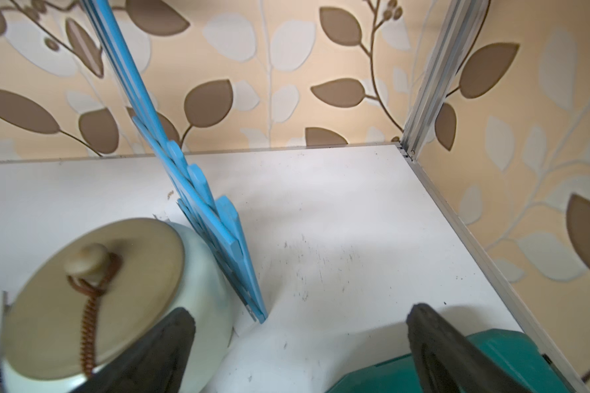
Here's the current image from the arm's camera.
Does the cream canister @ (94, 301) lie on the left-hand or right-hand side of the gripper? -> left
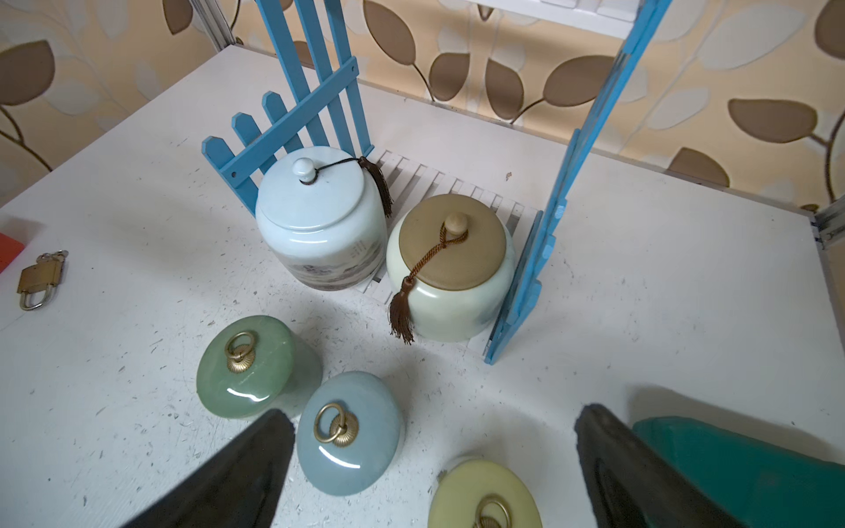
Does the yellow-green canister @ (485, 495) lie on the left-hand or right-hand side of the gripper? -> right
